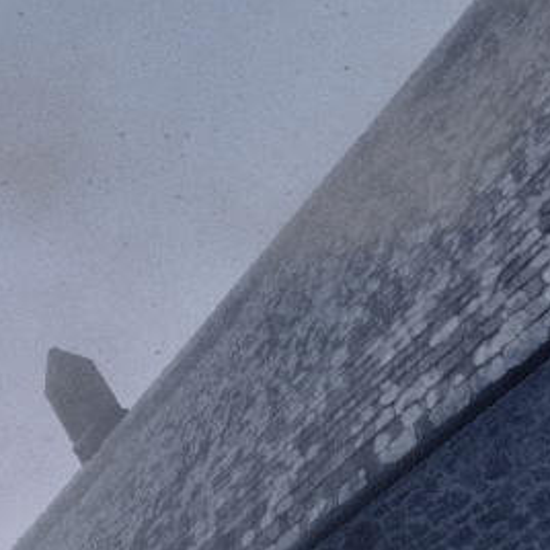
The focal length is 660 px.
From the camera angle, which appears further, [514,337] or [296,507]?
[296,507]

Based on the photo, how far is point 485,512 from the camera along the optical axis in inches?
327

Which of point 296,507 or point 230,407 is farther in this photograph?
point 230,407

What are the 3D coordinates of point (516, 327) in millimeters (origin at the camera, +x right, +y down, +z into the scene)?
(2893, 612, 8095)

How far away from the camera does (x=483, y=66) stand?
40.1ft

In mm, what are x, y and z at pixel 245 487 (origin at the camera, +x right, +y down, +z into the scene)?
(-542, 3714, 11758)

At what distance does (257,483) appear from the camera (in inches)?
452

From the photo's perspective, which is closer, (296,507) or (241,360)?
(296,507)

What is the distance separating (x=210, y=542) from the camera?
1182 cm

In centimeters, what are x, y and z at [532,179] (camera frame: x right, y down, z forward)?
(357, -135, 926)

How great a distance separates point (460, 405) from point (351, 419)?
2228 millimetres

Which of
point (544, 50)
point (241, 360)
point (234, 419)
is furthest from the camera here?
point (241, 360)

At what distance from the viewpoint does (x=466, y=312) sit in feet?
29.6

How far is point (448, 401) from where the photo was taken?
8.43 metres

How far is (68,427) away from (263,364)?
11482 millimetres

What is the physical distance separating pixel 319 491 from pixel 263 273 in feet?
26.6

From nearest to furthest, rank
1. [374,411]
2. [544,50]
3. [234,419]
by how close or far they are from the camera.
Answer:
[374,411], [544,50], [234,419]

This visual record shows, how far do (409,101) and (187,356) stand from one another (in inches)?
369

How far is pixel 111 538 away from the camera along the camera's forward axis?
16.6 metres

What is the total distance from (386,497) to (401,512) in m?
0.25

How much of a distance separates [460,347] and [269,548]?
4268 millimetres

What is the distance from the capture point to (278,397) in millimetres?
12437

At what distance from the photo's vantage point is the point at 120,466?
1951 centimetres
